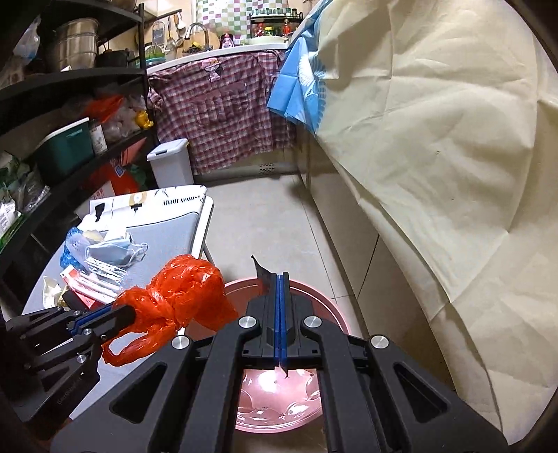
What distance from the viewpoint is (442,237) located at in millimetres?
135

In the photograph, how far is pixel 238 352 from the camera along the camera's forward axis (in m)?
0.063

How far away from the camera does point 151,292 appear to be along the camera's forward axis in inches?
6.18

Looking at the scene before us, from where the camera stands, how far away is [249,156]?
121.5cm

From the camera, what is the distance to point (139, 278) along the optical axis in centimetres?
30.6

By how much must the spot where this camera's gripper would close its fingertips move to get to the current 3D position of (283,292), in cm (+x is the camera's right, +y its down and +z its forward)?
(0.1, -0.5, -2.5)

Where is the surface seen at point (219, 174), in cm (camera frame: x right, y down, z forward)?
(-37.1, -34.0, 128.0)

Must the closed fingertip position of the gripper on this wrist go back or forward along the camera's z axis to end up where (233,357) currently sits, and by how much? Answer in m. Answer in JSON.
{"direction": "back", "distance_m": 0.070}

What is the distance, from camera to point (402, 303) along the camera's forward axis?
10.93 inches

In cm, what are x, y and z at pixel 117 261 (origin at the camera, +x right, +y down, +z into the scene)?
(-30.0, 6.1, 31.3)

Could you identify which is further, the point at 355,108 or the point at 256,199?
the point at 256,199

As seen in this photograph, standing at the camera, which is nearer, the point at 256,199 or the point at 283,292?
the point at 283,292

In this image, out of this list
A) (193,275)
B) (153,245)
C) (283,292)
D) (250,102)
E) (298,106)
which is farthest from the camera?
(250,102)

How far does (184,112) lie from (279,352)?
1.263 m

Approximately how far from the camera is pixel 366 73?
227 millimetres

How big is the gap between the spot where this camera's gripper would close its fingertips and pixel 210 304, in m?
0.080

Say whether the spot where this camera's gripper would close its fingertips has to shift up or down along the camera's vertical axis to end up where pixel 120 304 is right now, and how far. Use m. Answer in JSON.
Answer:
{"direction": "down", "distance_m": 0.025}

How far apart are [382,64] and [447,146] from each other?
0.161 metres

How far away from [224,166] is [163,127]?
1.505 feet

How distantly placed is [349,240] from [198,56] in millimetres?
1171

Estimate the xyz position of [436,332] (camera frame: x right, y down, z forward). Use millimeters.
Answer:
(130, 86, 126)

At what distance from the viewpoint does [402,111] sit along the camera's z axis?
17.5 centimetres

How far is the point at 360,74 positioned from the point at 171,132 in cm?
114.5

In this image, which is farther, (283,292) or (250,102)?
(250,102)

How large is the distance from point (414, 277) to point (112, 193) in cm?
102.2

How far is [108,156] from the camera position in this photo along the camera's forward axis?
61.7cm

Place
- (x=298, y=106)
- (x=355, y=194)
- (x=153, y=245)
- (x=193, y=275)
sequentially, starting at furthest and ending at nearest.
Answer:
(x=298, y=106) > (x=153, y=245) > (x=355, y=194) > (x=193, y=275)
